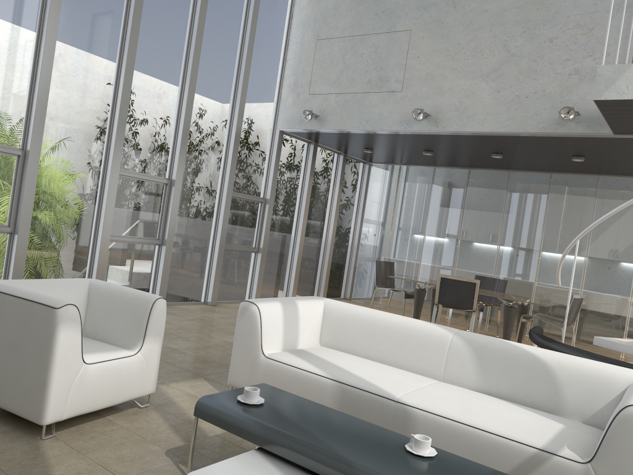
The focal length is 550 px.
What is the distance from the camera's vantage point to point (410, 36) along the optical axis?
719 cm

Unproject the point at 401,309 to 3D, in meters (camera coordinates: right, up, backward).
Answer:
(1.55, -1.31, -9.99)

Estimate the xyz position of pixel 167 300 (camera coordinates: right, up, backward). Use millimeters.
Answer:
(-1945, -821, -7173)

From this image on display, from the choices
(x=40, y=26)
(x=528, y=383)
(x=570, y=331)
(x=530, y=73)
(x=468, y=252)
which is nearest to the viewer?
(x=528, y=383)

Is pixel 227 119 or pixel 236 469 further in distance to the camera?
pixel 227 119

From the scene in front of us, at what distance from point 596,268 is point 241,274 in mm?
5322

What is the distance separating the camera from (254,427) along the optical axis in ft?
7.79

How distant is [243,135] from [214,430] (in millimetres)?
5380

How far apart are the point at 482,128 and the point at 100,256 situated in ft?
15.3

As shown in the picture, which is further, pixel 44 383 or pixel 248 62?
pixel 248 62

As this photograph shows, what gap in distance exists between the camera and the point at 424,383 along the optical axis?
3.49m

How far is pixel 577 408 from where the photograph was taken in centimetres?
318

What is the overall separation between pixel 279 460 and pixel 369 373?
1329mm

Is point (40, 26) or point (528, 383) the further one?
point (40, 26)

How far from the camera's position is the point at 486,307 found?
9.12 m

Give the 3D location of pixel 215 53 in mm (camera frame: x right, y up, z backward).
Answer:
(-1346, 2449, -7299)

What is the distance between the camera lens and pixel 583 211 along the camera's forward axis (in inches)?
329

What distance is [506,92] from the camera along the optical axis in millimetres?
6392

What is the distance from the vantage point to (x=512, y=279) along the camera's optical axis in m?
8.89

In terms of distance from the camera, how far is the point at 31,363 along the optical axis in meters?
2.79

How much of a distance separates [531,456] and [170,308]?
5.21 m

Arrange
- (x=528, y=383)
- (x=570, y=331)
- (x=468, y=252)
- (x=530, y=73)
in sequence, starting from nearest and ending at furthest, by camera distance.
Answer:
(x=528, y=383), (x=530, y=73), (x=570, y=331), (x=468, y=252)

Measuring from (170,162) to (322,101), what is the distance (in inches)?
94.7
